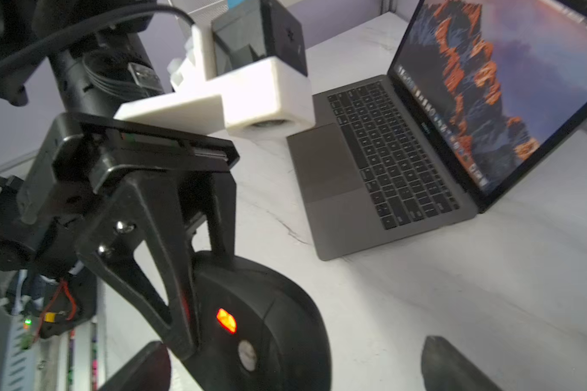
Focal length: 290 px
How far off is the black mouse from the fingertips in each gripper direction? I need it in mm.
Answer:
left by 9 mm, down by 9 mm, forward by 3 mm
Give me the depth of the lit orange lamp.
a. 73 mm b. 115 mm c. 47 mm
Answer:
b. 115 mm
Please estimate the fingertips' distance from the laptop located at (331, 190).
a. 1327 mm b. 2638 mm c. 668 mm d. 336 mm
Answer:
d. 336 mm
Where's the lit orange lamp relative to the claw, left or right?
a. right b. left
Answer:
b. left
